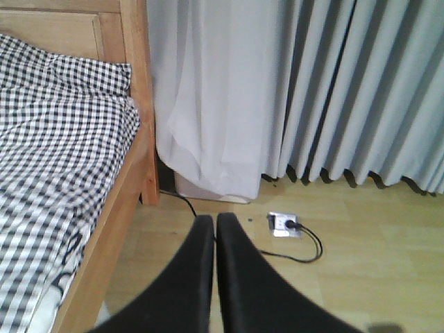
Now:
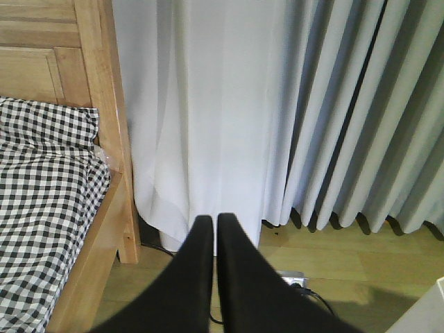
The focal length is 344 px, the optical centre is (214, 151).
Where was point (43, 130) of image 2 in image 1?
[88, 79]
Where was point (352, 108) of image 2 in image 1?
[338, 71]
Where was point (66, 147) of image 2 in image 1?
[107, 94]
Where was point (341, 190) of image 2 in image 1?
[330, 147]
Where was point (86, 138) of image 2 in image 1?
[121, 88]
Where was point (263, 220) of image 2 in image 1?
[262, 174]
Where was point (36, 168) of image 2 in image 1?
[88, 104]
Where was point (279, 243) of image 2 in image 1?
[277, 193]
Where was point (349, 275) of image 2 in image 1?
[335, 216]
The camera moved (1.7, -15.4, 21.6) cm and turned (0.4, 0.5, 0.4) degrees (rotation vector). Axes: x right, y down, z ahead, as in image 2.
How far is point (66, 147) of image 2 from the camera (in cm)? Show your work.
Same point in image 1: (107, 94)
Lens distortion: small
Without the rotation = (107, 94) rotated by (-0.4, -0.5, -0.4) degrees = (103, 97)
Shift in y = 97 - 147 = -50 px
Pixels from centre = 97 - 151 = -54 px
Depth = (focal length * move down - pixels from centre * move ahead) / shift = (344 * (-15.4) - (-54) * 21.6) / (-50) = (-5297.6 - (-1166.4)) / (-50) = -4131.2 / (-50) = 82.6 cm
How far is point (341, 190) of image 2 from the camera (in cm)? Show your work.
Same point in image 1: (330, 147)
Lens distortion: small
Without the rotation = (330, 147) rotated by (-0.4, -0.5, -0.4) degrees = (327, 149)
Shift in y = 149 - 190 = -41 px
Pixels from centre = 149 - 151 = -2 px
Depth = (focal length * move down - pixels from centre * move ahead) / shift = (344 * (-15.4) - (-2) * 21.6) / (-41) = (-5297.6 - (-43.2)) / (-41) = -5254.4 / (-41) = 128.2 cm
